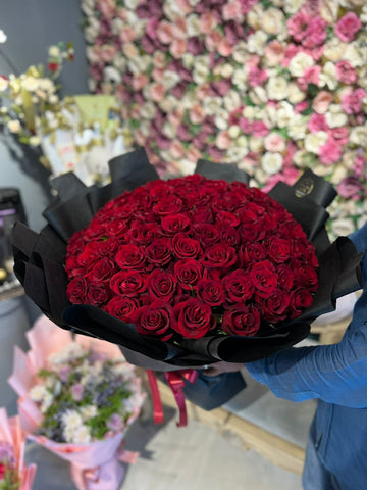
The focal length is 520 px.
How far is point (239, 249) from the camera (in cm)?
90.7
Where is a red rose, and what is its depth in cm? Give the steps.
Pixel: (192, 319)
Endpoints: (171, 316), (214, 322)
Apparent size = √((214 − 171)² + (322 − 316)²) = 43 px
Real size ≈ 6.8 cm
Distance = focal length × real size / apparent size = 520 × 6.8 / 43 = 82.2 cm
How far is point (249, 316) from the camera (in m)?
0.828
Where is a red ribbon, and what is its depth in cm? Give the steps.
Pixel: (178, 388)
Endpoints: (179, 371), (181, 426)
Apparent size = √((181 − 179)² + (426 − 371)²) = 55 px
Real size ≈ 11.9 cm
Distance = focal length × real size / apparent size = 520 × 11.9 / 55 = 112.5 cm
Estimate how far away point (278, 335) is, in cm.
82.8
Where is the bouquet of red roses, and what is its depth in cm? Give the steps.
Pixel: (185, 262)
Endpoints: (16, 256), (356, 268)
Apparent size = √((356 − 16)² + (268 − 256)²) = 340 px
Real size ≈ 58.3 cm
Distance = focal length × real size / apparent size = 520 × 58.3 / 340 = 89.2 cm
